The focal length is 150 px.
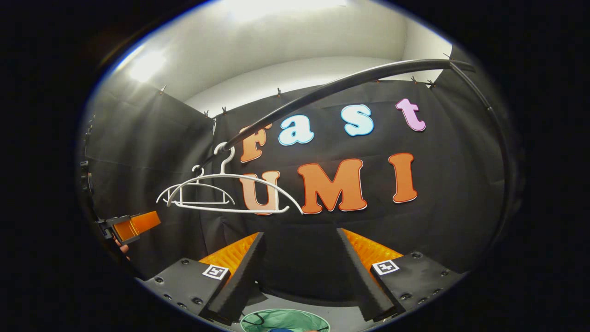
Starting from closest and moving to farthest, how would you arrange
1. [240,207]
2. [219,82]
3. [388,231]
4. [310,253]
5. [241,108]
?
[388,231]
[310,253]
[240,207]
[241,108]
[219,82]

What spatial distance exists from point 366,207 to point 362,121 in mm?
564

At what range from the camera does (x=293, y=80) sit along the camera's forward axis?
167.7cm

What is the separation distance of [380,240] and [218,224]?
1.093 m

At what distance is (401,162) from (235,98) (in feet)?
7.160

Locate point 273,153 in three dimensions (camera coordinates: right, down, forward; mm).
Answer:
(-152, -118, 933)

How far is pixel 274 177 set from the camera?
0.886m

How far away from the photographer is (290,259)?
764mm

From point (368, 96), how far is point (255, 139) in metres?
0.876

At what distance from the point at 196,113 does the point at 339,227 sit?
4.812ft

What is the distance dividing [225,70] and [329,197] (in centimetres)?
265.3

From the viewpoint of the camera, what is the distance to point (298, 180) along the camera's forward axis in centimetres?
83.1

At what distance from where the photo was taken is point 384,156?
701 millimetres

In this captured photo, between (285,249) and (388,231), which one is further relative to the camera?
(285,249)

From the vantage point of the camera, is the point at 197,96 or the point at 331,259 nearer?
the point at 331,259

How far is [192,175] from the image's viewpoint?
889mm

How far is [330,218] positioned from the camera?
2.413ft

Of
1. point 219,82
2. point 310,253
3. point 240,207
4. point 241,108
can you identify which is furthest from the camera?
point 219,82

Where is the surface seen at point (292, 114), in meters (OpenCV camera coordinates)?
(-0.031, -0.438, 0.966)

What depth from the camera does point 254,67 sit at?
5.929 ft

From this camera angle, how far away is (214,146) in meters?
1.133

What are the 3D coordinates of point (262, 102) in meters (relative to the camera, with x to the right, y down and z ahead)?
(-0.284, -0.641, 1.100)

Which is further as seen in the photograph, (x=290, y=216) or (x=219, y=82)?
(x=219, y=82)
